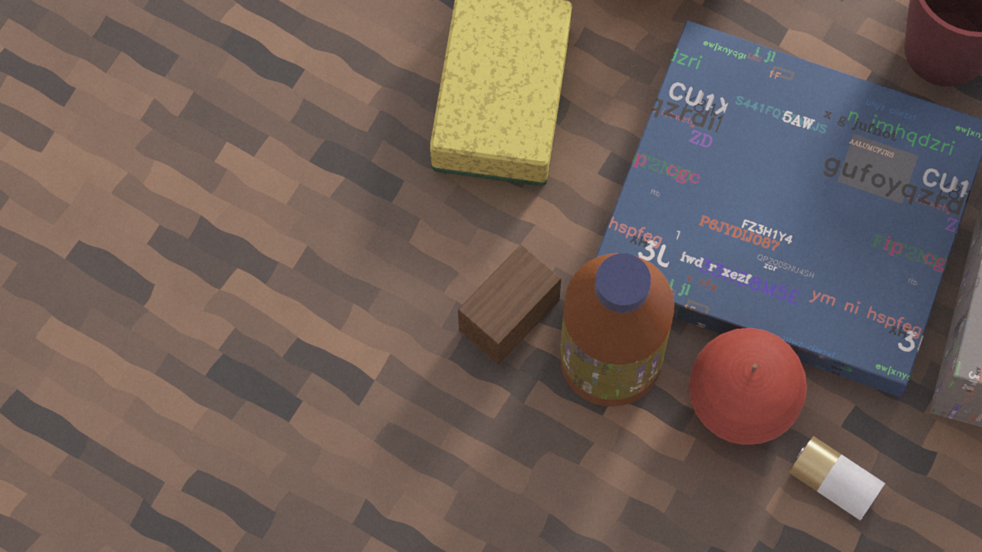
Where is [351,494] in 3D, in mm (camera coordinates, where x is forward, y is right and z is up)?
(1347, -82, -129)

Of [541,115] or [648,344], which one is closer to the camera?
[648,344]

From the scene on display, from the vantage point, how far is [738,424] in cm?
131.0

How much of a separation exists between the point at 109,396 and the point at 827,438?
430 millimetres

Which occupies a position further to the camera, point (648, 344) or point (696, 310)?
point (696, 310)

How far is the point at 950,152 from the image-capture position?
4.562ft

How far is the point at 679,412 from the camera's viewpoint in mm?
1363

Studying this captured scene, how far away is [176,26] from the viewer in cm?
144.8

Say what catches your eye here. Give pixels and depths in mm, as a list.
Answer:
- battery (836,478): 1324 mm
- sponge (501,90): 1392 mm

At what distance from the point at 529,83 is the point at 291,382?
23.3 centimetres

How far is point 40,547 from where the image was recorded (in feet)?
4.387

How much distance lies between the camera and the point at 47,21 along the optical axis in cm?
144.9

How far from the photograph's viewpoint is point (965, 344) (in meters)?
1.296

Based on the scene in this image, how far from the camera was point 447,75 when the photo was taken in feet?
4.579

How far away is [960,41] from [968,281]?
14.2 centimetres

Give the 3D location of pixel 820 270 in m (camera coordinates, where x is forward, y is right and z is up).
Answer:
(1.366, 0.197, 0.003)

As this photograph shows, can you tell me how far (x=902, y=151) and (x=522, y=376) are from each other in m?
0.270
